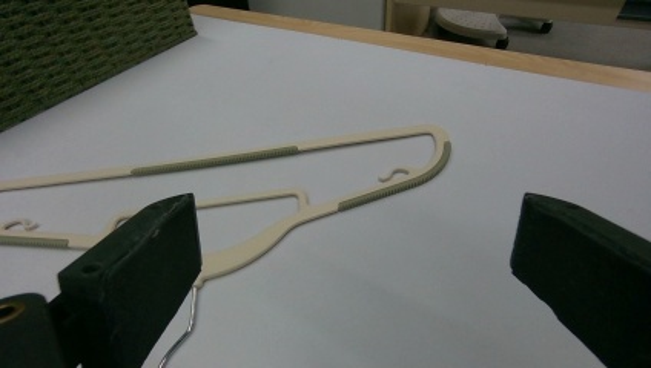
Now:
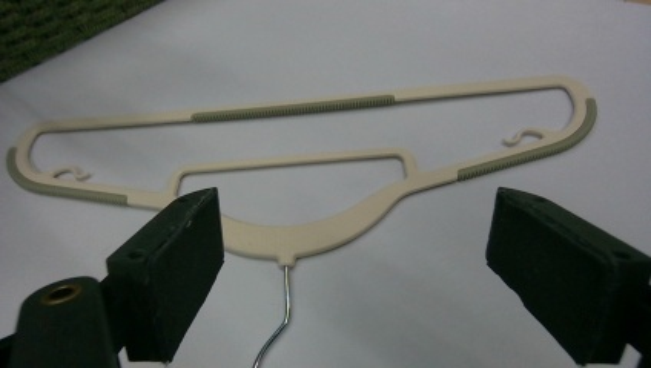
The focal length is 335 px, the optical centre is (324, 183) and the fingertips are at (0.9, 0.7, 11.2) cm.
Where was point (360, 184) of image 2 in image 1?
[262, 219]
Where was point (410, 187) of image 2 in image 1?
[299, 219]
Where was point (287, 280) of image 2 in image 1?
[195, 298]
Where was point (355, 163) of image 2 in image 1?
[260, 202]
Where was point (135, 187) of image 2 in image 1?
[76, 233]
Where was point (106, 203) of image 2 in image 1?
[50, 247]
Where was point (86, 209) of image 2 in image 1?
[32, 254]
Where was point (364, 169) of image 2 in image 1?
[267, 206]
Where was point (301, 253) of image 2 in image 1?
[208, 276]
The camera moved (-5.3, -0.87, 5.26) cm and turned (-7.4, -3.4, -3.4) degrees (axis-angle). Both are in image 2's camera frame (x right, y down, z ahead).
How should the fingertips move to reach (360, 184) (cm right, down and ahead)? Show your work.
In image 1: (262, 219)
Lens distortion: small
Without the rotation = (262, 219) rotated by (7.4, 3.4, 3.4) degrees = (282, 172)
Shift in x = 282 − 360 = -78 px
Pixels from centre = 282 − 324 = -42 px
Depth = (focal length × move right − pixels from centre × move ahead) ÷ shift = (335 × (-5.3) − (-42) × 5.26) ÷ (-78) = (-1775.5 − (-220.92)) ÷ (-78) = -1554.58 ÷ (-78) = 19.9 cm
Right of the camera = (x − centre x) × depth ÷ focal length = (360 − 324) × 19.9 ÷ 335 = 2.1 cm
Down from the camera = (y − centre y) × depth ÷ focal length = (184 − 183) × 19.9 ÷ 335 = 0.1 cm
Offset = (right, down, depth) − fingertips = (2.1, 0.1, 19.9) − (0.9, 0.7, 11.2) = (1.2, -0.6, 8.7) cm
Would closing now pinch that exact spot? no
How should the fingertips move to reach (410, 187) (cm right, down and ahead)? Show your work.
In image 1: (299, 219)
Lens distortion: small
Without the rotation = (299, 219) rotated by (7.4, 3.4, 3.4) degrees = (318, 175)
Shift in x = 318 − 410 = -92 px
Pixels from centre = 318 − 324 = -6 px
Depth = (focal length × move right − pixels from centre × move ahead) ÷ shift = (335 × (-5.3) − (-6) × 5.26) ÷ (-92) = (-1775.5 − (-31.56)) ÷ (-92) = -1743.94 ÷ (-92) = 19.0 cm
Right of the camera = (x − centre x) × depth ÷ focal length = (410 − 324) × 19.0 ÷ 335 = 4.9 cm
Down from the camera = (y − centre y) × depth ÷ focal length = (187 − 183) × 19.0 ÷ 335 = 0.2 cm
Offset = (right, down, depth) − fingertips = (4.9, 0.2, 19.0) − (0.9, 0.7, 11.2) = (4.0, -0.5, 7.8) cm
Would closing now pinch that exact spot? no
